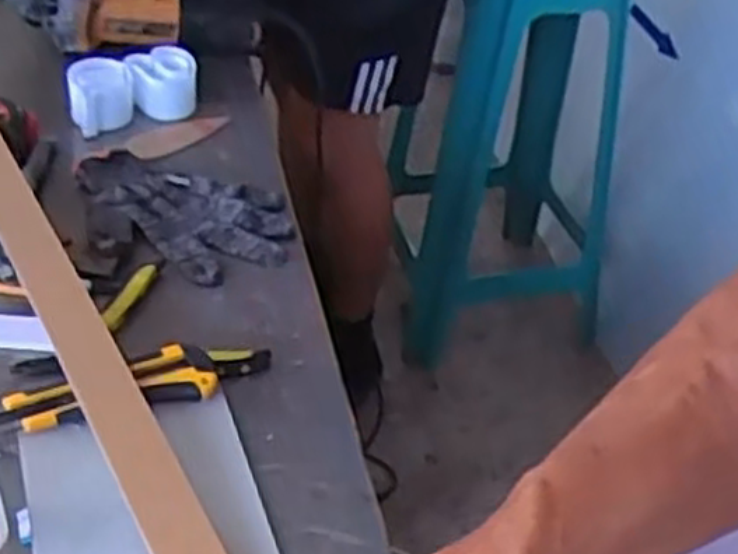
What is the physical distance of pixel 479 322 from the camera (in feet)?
6.474

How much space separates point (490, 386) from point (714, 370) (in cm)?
151.9

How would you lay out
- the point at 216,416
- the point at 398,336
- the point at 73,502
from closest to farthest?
the point at 73,502 < the point at 216,416 < the point at 398,336

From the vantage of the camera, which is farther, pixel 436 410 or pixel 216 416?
pixel 436 410

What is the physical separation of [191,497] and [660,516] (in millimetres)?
353

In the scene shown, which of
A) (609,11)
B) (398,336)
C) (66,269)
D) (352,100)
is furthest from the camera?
(398,336)

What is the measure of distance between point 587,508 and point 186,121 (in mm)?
769

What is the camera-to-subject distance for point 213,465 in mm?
662

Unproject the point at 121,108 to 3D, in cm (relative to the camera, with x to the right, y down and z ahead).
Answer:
(-22.9, -15.5, 98.7)

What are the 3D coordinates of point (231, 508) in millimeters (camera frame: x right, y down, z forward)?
(-83, 141, 635)

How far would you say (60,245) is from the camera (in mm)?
823

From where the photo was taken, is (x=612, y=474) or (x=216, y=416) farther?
(x=216, y=416)

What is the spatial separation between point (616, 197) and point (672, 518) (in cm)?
167.9

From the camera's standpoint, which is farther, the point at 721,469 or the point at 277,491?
the point at 277,491

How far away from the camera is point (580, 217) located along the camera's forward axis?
231.8cm

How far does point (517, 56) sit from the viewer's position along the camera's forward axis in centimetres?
182.9

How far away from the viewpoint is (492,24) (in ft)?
5.560

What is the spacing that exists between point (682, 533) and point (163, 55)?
0.794m

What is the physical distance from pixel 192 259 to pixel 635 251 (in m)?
1.359

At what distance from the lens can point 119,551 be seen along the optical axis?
0.602 meters

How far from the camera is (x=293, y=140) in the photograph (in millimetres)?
1530

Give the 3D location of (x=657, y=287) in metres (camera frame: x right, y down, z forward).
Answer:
(0.546, 0.022, 2.054)

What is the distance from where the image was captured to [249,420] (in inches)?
28.07
